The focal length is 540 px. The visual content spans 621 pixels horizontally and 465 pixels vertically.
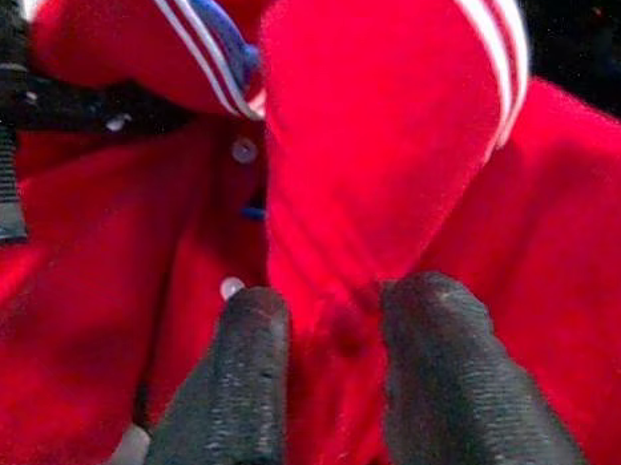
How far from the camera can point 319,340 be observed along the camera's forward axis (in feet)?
0.329

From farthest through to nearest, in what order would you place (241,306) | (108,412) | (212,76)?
(108,412)
(212,76)
(241,306)

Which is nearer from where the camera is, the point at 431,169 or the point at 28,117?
the point at 431,169

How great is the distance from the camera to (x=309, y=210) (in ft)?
0.344

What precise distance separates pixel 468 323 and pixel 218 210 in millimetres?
155

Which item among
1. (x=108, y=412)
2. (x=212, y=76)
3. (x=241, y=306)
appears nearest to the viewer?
(x=241, y=306)

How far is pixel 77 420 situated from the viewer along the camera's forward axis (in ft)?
0.726

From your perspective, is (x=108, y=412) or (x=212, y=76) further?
(x=108, y=412)

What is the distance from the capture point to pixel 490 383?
63 mm

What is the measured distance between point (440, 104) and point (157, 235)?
0.479 ft

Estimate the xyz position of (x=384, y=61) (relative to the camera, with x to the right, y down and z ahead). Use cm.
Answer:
(1.4, -3.1, 10.0)

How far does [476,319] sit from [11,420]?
0.214 meters

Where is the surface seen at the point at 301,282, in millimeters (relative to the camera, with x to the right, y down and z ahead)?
(-2, 9, 101)

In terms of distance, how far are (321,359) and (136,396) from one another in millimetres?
168

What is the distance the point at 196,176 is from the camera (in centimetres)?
21.6

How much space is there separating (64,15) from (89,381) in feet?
0.469

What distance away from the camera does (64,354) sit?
0.217 meters

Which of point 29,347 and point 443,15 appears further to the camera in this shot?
point 29,347

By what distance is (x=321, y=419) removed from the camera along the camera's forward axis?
4.03 inches

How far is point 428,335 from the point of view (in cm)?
7.5

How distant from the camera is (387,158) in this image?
0.102 m

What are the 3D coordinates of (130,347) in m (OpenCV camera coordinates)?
(-0.075, 0.048, 0.221)

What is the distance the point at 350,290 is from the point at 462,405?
0.138 feet
